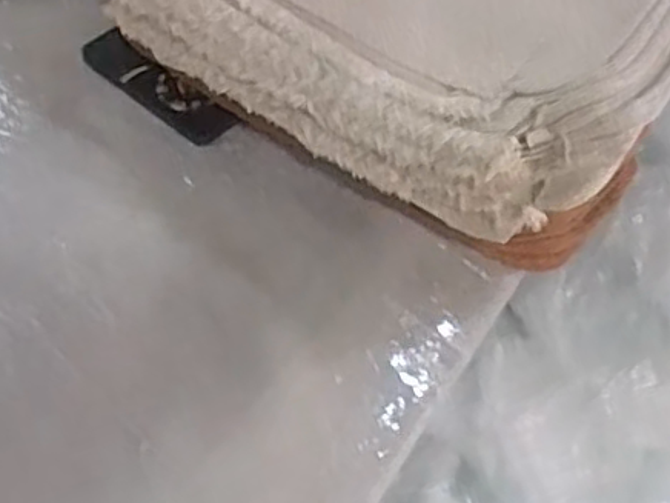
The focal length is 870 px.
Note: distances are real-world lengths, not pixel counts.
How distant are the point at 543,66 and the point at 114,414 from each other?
39.8 cm

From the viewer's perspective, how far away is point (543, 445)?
77.3 centimetres

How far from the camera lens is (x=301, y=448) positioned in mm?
632

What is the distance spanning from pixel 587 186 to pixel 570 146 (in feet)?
0.15

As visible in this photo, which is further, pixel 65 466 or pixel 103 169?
pixel 103 169

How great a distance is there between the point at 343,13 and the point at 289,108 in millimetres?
88

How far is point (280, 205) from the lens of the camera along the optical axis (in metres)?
0.73

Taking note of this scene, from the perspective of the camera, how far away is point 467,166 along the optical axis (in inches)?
23.75

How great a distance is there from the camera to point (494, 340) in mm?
803

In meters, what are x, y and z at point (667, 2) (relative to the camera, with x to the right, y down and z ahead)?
(0.261, -0.195, 0.659)

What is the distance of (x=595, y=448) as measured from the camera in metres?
0.77

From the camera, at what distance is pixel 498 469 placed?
2.573 ft

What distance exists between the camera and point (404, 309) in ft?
2.31

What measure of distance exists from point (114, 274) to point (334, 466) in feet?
0.75

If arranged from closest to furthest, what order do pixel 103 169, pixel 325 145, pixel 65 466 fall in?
pixel 65 466 → pixel 325 145 → pixel 103 169

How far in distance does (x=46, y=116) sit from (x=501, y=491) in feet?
1.72

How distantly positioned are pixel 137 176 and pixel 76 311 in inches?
5.30

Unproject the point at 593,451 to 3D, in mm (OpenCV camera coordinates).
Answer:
(226, 172, 772)

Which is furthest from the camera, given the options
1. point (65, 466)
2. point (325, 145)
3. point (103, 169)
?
point (103, 169)

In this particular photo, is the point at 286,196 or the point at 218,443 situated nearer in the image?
the point at 218,443

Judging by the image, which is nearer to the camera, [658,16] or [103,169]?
[658,16]

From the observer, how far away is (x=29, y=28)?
0.84m

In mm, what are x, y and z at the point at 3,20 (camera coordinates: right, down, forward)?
(-324, -226, 846)
